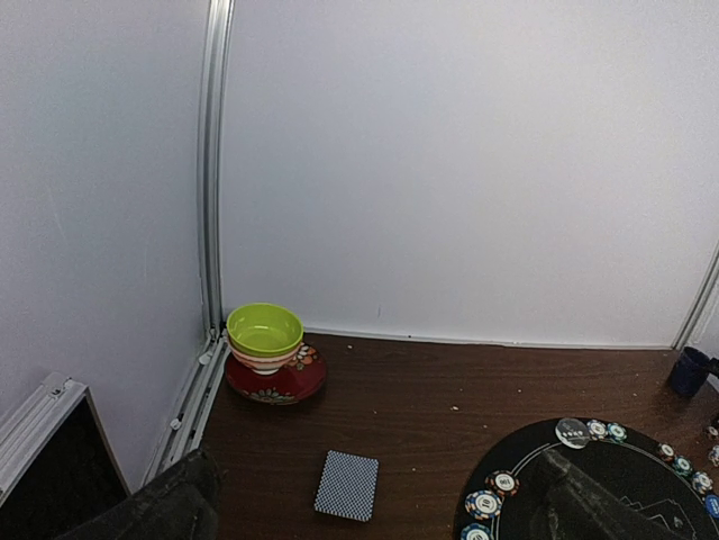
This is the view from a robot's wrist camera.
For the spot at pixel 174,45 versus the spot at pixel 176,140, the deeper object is the spot at pixel 176,140.
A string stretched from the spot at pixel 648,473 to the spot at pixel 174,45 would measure 35.8 inches.
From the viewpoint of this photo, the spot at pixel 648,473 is 16.9 inches away.
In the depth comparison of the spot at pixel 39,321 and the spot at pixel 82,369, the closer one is the spot at pixel 39,321.
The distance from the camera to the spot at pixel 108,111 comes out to 10.9 inches.
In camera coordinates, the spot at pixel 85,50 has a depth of 8.4 inches.
